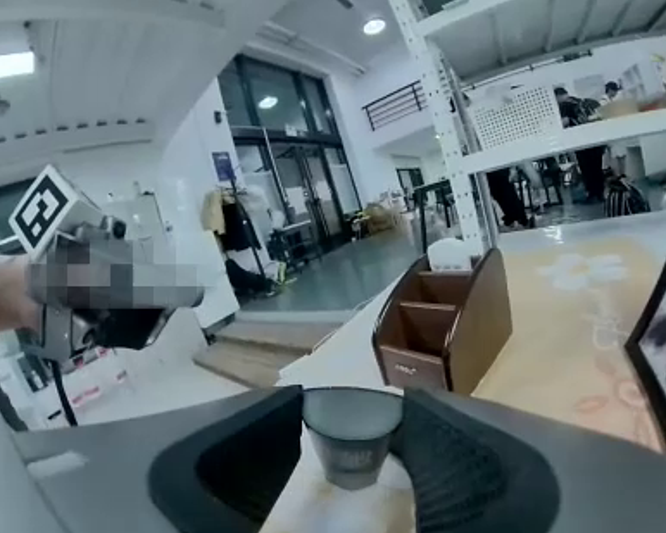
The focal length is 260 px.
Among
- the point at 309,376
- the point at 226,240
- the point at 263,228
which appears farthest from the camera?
the point at 263,228

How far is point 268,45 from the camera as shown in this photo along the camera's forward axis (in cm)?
407.2

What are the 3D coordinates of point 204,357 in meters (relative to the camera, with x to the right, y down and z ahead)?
(-1.280, 0.905, 2.412)

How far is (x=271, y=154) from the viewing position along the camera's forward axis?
452.5 centimetres

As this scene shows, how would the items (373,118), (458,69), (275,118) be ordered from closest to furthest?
(458,69) < (275,118) < (373,118)

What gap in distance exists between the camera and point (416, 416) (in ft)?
0.30

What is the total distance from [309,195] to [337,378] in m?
5.00

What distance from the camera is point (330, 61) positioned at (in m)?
5.08

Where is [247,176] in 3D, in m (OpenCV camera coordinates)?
(-1.447, -1.498, 4.186)

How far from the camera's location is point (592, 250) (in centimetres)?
40.2

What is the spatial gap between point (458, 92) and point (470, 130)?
0.633 feet

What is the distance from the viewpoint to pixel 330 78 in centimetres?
531.2

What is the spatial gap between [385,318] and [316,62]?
6.57 m

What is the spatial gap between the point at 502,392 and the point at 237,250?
352.0cm

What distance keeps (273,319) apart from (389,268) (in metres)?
1.30

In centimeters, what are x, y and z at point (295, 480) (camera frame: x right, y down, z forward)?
(-3.7, 19.6, 20.2)

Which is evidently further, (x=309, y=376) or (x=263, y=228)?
(x=263, y=228)

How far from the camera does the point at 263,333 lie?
7.592 ft

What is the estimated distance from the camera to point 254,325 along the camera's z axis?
2.63m

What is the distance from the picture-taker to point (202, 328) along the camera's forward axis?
2772mm

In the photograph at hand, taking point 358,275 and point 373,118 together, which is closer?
point 358,275

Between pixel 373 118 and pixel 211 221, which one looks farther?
pixel 373 118

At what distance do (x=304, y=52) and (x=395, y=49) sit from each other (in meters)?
2.12
